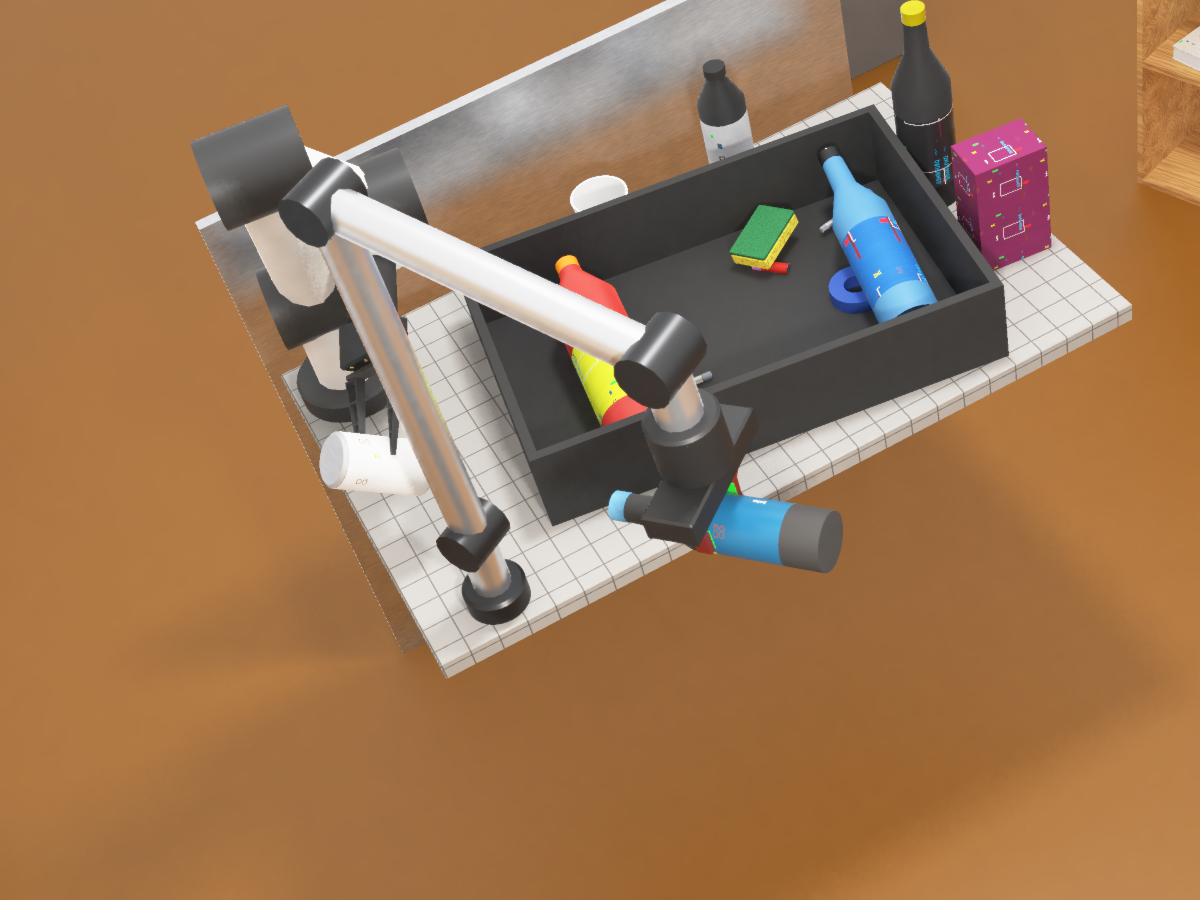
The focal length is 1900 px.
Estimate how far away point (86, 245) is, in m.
4.20
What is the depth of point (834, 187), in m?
2.47
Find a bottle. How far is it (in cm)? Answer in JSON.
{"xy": [874, 244], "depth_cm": 237.4}
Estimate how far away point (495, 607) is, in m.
2.19
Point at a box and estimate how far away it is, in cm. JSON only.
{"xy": [1003, 193], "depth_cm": 235.1}
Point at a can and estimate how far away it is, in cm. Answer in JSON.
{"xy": [370, 465], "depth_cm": 216.7}
